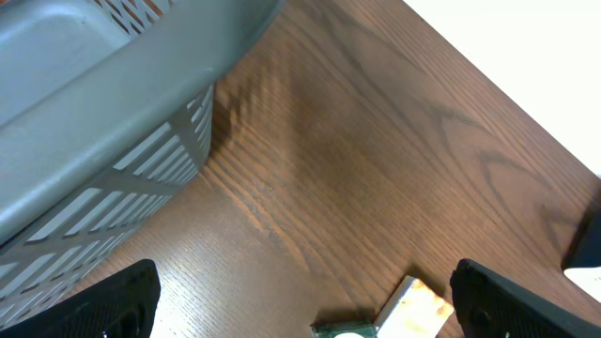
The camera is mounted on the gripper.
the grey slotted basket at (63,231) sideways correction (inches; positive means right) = -3.9
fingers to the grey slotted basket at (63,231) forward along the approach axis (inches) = 1.2
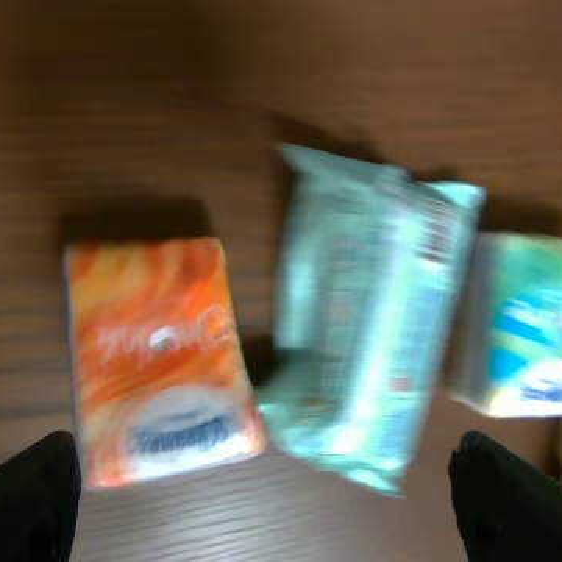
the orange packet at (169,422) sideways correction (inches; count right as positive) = -1.1
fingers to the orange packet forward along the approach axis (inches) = 1.9
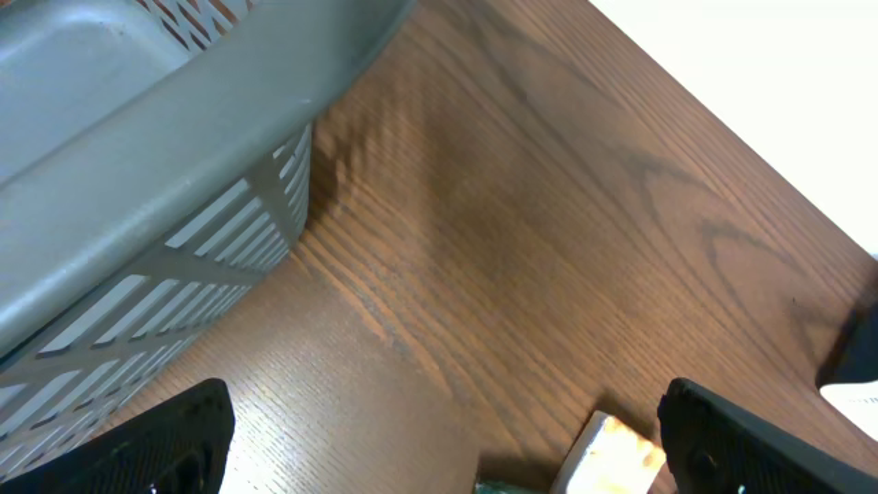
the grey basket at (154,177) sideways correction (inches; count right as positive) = -2.0
